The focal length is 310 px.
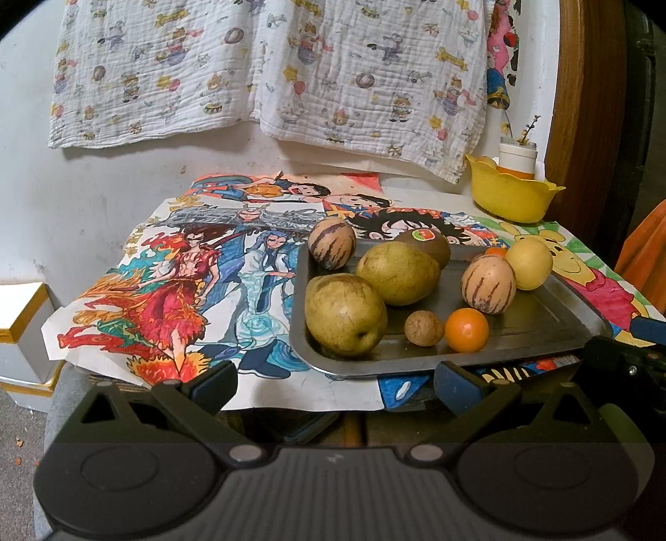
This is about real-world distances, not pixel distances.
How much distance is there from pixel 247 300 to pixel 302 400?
4.63 inches

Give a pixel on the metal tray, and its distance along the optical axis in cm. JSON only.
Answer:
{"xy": [542, 329], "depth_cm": 24.3}

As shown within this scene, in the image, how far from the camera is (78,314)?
179 mm

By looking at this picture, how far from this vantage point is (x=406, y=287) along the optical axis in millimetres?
238

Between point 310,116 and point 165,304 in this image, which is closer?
point 165,304

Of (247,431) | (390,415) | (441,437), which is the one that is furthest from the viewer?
(390,415)

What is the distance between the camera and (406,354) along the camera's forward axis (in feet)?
0.695

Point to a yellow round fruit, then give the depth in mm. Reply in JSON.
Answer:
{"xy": [528, 263], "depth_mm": 274}

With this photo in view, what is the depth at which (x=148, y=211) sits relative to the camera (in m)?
0.580

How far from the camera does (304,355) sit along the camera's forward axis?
0.188 metres

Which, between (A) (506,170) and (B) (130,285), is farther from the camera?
(A) (506,170)

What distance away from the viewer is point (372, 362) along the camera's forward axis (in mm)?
185

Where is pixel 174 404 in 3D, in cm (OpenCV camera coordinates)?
(-4.5, 3.2, 7.2)

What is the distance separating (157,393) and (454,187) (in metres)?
0.707

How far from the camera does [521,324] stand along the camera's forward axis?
250 mm

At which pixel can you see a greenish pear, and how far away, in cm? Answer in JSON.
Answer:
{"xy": [346, 315], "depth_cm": 18.1}

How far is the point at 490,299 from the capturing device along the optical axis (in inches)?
9.47

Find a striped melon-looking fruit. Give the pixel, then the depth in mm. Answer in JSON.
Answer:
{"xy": [331, 243], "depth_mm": 293}

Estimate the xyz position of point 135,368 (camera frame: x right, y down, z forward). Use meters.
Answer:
(-0.128, 0.051, 0.161)

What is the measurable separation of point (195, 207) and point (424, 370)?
37.8cm

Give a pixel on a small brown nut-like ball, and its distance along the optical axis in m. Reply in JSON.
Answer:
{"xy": [424, 327], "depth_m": 0.209}

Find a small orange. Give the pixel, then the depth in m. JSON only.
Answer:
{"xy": [467, 329], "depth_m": 0.195}

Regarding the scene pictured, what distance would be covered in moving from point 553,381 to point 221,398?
23.5 cm
